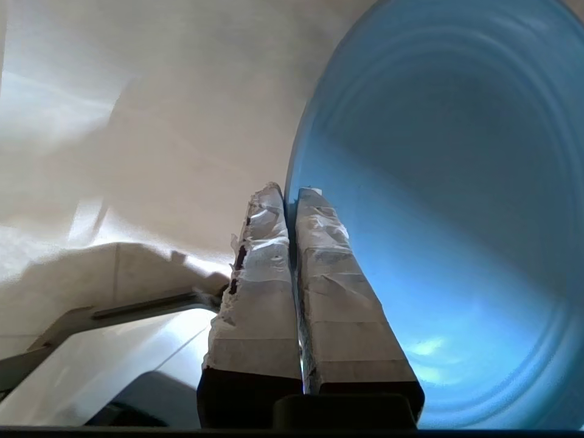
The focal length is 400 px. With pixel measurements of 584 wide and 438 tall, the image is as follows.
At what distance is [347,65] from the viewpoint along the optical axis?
154 millimetres

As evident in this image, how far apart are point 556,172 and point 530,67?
0.053 meters

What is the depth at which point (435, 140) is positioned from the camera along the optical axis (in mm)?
185

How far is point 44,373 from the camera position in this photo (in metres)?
0.404

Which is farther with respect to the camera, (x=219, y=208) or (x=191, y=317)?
(x=219, y=208)

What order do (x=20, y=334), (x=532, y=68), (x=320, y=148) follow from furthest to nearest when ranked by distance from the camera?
(x=20, y=334)
(x=532, y=68)
(x=320, y=148)

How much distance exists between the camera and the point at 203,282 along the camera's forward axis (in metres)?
0.683

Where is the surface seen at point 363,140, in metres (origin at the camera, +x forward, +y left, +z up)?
(0.168, -0.029, 0.032)

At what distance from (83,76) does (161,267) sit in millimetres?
329

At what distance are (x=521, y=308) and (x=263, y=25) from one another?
56.7 cm

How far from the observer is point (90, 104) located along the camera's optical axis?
59.6cm

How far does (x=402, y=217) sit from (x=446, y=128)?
4.5 centimetres

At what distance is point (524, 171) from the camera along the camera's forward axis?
20.3 centimetres

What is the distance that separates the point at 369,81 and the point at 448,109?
0.150ft

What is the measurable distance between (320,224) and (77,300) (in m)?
0.634

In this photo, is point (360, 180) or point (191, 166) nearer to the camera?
point (360, 180)

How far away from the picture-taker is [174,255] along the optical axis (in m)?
0.668

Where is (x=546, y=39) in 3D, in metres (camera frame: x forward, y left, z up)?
(0.185, -0.112, 0.079)

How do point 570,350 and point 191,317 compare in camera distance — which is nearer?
point 570,350

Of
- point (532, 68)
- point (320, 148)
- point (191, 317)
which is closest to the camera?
point (320, 148)

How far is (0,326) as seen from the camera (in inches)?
23.26

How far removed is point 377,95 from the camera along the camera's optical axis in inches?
6.53

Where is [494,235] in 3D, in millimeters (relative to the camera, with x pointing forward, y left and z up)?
(201, -98, -8)
